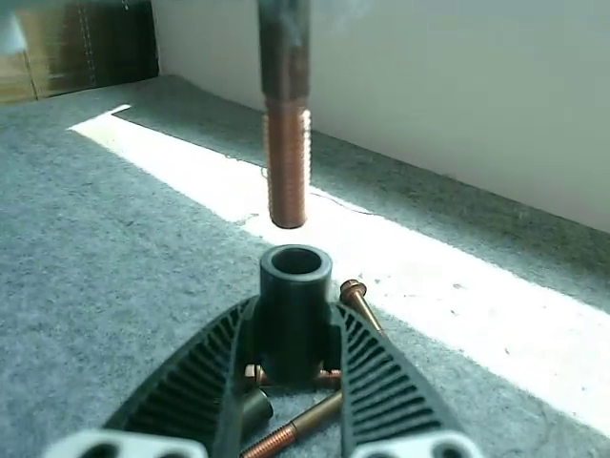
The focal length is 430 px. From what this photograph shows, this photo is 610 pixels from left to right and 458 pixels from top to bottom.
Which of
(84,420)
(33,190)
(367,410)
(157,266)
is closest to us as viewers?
(367,410)

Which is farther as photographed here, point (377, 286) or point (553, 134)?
point (553, 134)

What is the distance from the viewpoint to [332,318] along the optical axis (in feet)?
0.384

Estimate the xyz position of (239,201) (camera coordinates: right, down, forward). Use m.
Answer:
(-0.074, -0.027, 0.414)

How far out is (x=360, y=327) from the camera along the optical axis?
0.114 metres

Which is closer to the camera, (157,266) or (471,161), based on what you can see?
(157,266)

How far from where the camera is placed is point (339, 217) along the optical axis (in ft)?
1.333

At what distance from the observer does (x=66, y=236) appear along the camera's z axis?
1.153 ft

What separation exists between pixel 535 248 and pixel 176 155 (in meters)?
0.384

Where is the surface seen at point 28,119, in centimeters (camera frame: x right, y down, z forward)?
(-36.5, -13.9, 54.5)

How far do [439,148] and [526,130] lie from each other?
3.60 inches

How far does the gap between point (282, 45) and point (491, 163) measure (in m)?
0.425

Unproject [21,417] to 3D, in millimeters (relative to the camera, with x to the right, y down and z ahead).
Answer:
(-153, 98, 222)

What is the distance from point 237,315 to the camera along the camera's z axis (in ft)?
0.381

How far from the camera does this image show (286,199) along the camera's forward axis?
0.096 metres

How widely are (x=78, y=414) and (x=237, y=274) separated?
136 mm

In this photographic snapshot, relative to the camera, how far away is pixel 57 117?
55.5 centimetres

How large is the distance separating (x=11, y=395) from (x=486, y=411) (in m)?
0.262

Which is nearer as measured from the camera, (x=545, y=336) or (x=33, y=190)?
(x=545, y=336)

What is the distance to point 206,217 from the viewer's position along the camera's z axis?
0.389 meters

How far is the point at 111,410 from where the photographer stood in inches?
9.03

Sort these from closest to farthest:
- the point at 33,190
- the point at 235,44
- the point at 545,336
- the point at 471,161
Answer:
the point at 545,336
the point at 33,190
the point at 471,161
the point at 235,44

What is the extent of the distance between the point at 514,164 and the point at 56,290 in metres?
0.425
